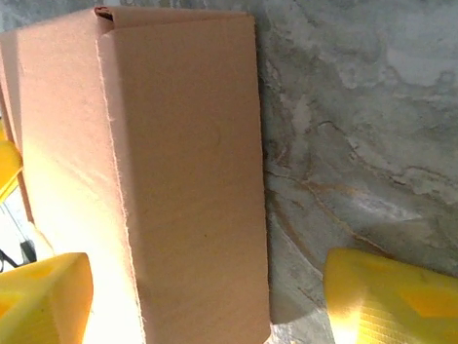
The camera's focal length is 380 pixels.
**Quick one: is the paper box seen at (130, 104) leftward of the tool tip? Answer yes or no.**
Yes

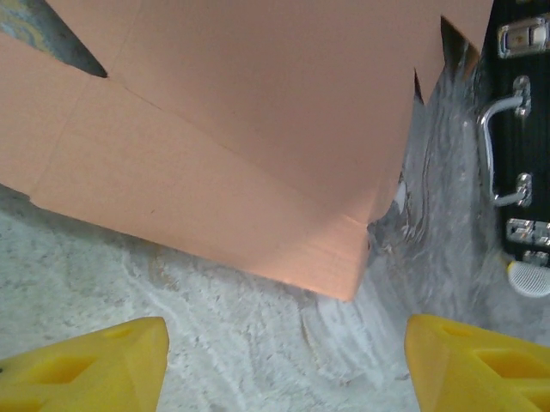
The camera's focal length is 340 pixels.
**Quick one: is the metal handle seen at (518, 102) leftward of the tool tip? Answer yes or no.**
No

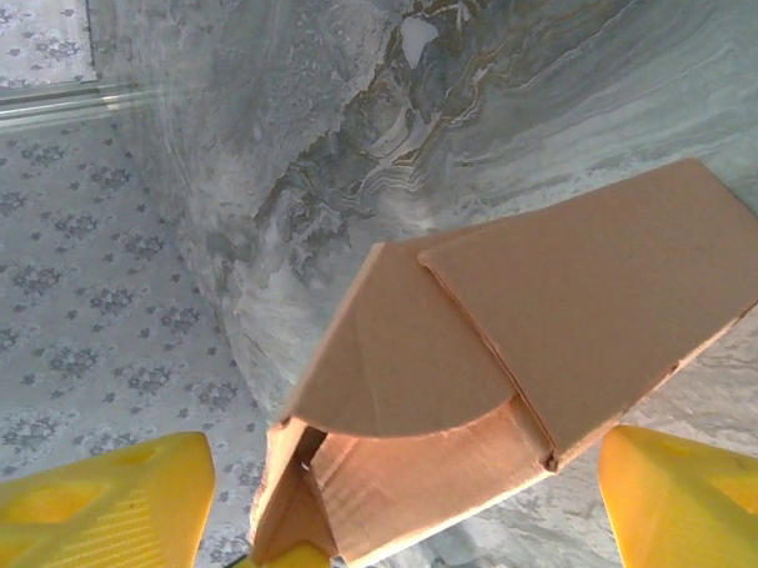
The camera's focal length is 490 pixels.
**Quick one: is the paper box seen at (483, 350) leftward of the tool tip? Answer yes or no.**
No

